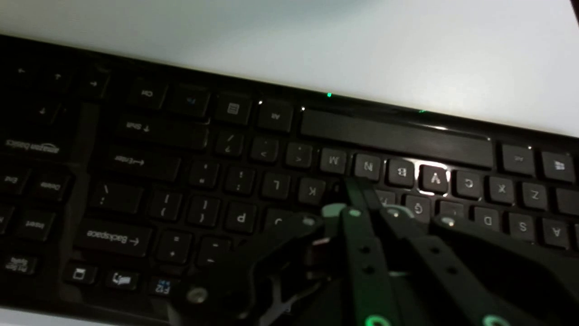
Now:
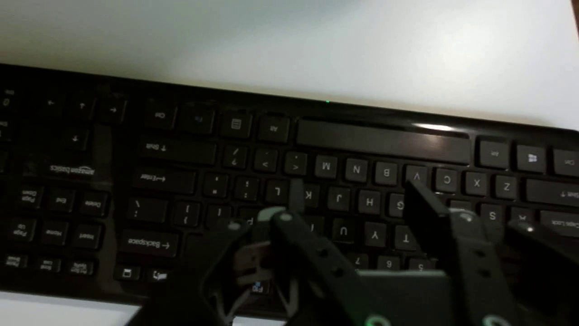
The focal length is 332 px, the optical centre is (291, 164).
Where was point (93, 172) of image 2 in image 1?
[57, 150]
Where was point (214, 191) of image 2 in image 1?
[201, 180]
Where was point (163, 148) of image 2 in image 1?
[145, 129]
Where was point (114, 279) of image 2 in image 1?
[63, 281]
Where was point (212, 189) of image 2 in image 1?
[199, 178]
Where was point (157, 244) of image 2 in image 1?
[124, 239]
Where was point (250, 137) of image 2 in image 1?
[248, 124]
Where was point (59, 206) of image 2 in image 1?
[8, 186]
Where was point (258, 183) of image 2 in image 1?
[254, 174]
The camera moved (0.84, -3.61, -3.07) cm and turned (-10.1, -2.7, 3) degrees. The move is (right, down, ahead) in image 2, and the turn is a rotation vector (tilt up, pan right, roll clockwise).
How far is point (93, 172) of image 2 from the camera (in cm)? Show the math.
Same point in image 1: (57, 150)
Lens distortion: small
Without the rotation = (57, 150) rotated by (10.1, 2.7, -3) degrees = (73, 104)
Disparity in y = 104 - 172 = -68 px
Pixels from centre = 104 - 164 = -60 px
Depth = (focal length * move down - pixels from centre * move ahead) / disparity = (332 * (-3.61) - (-60) * (-3.07)) / (-68) = (-1198.52 - 184.2) / (-68) = -1382.72 / (-68) = 20.3 cm
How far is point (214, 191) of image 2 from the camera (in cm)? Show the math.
Same point in image 1: (201, 180)
Lens distortion: small
Without the rotation = (201, 180) rotated by (10.1, 2.7, -3) degrees = (217, 126)
Disparity in y = 126 - 191 = -65 px
Pixels from centre = 126 - 164 = -38 px
Depth = (focal length * move down - pixels from centre * move ahead) / disparity = (332 * (-3.61) - (-38) * (-3.07)) / (-65) = (-1198.52 - 116.66) / (-65) = -1315.18 / (-65) = 20.2 cm
